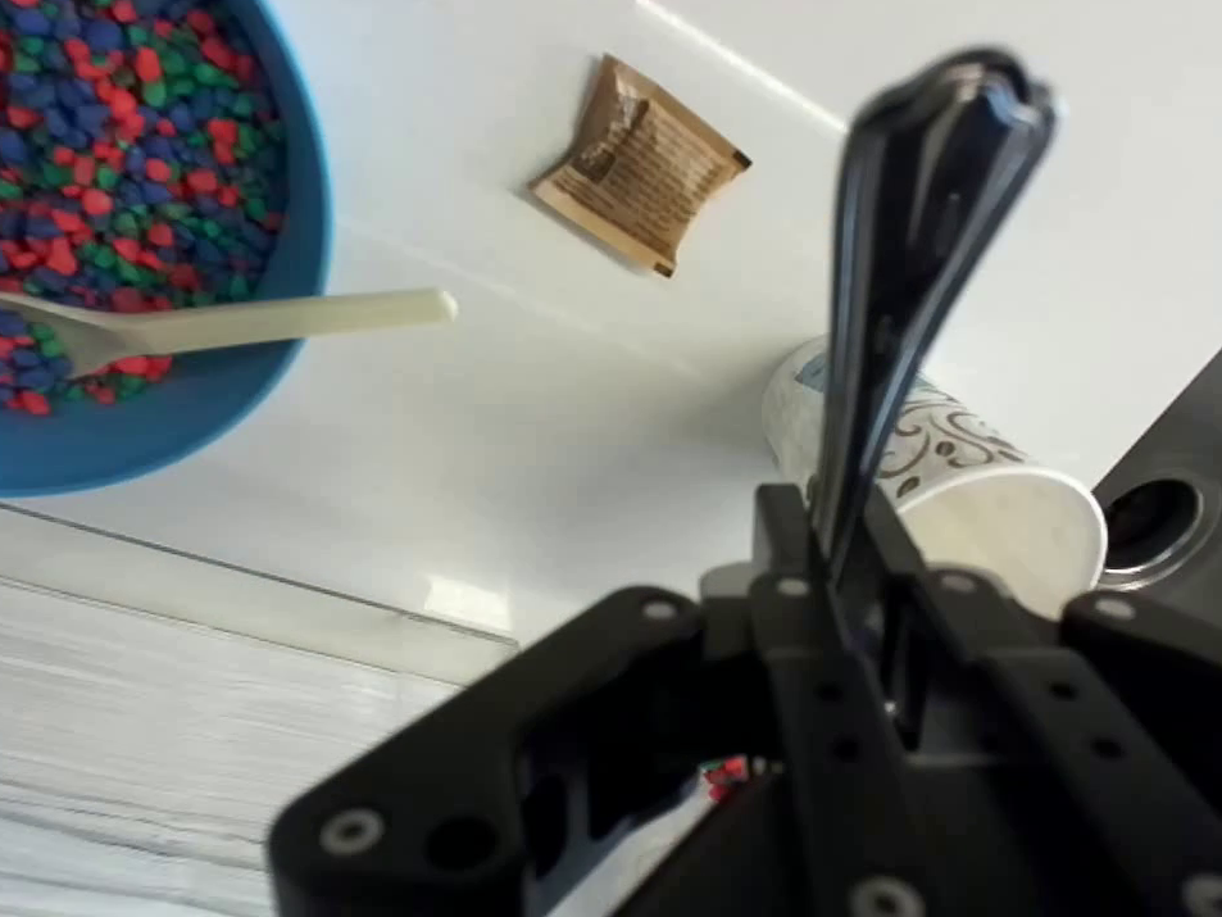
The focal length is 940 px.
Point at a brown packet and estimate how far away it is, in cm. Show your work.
Position in the image: (640, 167)
Edges: (588, 238), (681, 103)
Size in pixels = √((681 − 588)² + (238 − 103)²) = 164 px
Real size ≈ 5.1 cm
Depth = focal length × real size ÷ size in pixels = 940 × 5.1 ÷ 164 = 29.2 cm
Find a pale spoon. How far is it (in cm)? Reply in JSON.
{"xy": [291, 321], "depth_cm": 23.9}
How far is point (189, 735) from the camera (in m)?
0.33
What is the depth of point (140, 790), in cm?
30.2
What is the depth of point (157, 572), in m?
0.36
